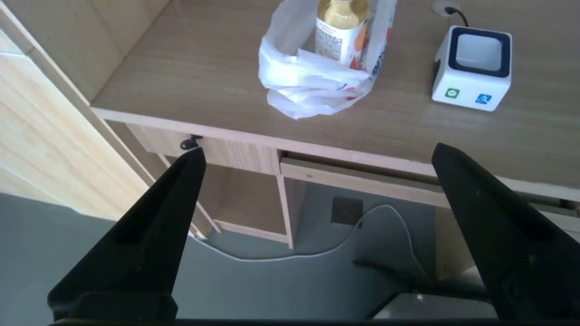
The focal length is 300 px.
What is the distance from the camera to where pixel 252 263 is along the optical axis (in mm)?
1081

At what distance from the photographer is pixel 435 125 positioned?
464 millimetres

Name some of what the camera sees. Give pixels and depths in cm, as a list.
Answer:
- bag (300, 77): 41.9 cm

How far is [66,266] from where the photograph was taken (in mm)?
1149

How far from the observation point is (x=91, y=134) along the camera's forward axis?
1.823 ft

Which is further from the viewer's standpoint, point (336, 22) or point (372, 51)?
point (372, 51)

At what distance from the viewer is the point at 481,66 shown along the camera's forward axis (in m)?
0.445

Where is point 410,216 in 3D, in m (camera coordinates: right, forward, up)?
(0.454, 1.133, -0.177)

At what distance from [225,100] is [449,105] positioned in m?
0.371

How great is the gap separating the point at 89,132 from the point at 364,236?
908mm

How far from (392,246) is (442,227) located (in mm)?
186

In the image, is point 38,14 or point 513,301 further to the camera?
point 38,14

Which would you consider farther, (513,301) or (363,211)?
(363,211)

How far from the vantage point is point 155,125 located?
1.637 ft

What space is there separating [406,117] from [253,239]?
0.807 metres

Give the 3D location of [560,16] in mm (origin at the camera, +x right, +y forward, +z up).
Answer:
(543, 603, 313)

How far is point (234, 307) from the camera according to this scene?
1.010 m

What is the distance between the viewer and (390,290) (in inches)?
39.80
